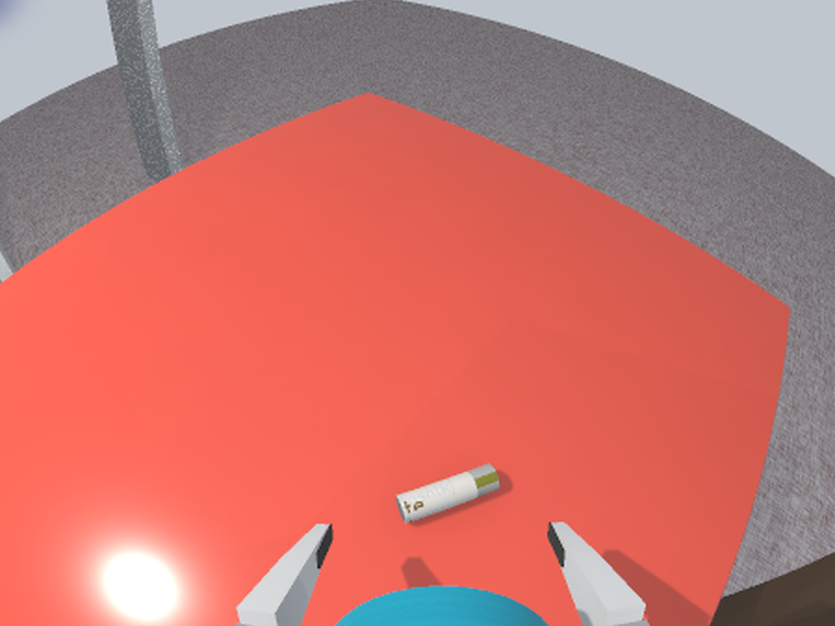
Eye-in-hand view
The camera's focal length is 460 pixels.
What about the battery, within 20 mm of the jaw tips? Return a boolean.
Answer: False
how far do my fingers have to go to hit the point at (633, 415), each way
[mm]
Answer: 119 mm right, 17 mm up and 103 mm forward to get there.
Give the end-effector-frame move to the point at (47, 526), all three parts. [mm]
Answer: Estimate: 218 mm left, 33 mm down and 10 mm forward.
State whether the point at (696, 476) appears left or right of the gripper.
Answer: Hmm, right.
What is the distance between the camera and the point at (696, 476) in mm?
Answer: Roughly 237 mm from the viewpoint.
